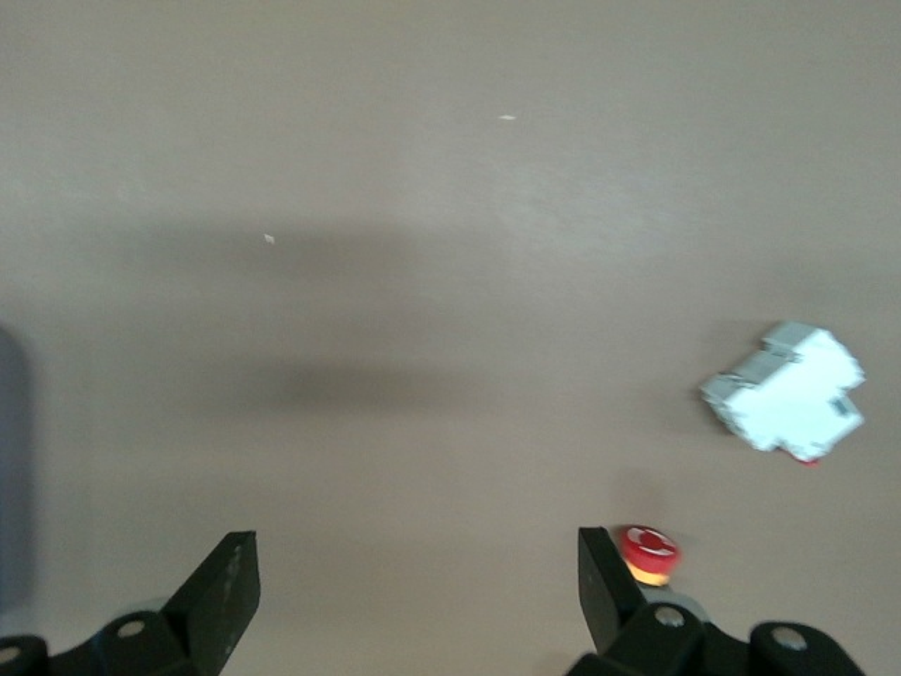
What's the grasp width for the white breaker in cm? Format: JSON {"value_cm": 8.1}
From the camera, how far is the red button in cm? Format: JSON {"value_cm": 35.8}
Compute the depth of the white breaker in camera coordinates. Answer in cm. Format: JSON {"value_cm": 33.0}
